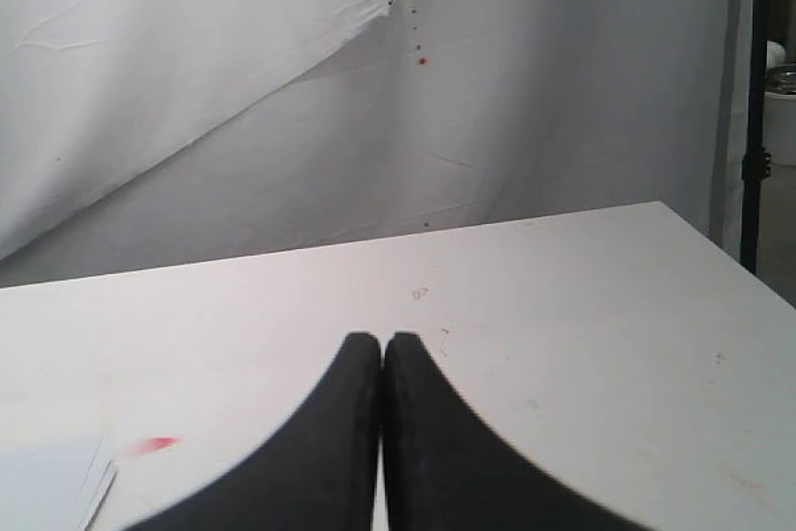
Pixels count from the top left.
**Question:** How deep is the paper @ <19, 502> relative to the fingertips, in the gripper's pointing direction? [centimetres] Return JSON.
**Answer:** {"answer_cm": 22.1}

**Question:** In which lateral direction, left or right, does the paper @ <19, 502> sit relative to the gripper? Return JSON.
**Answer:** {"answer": "left"}

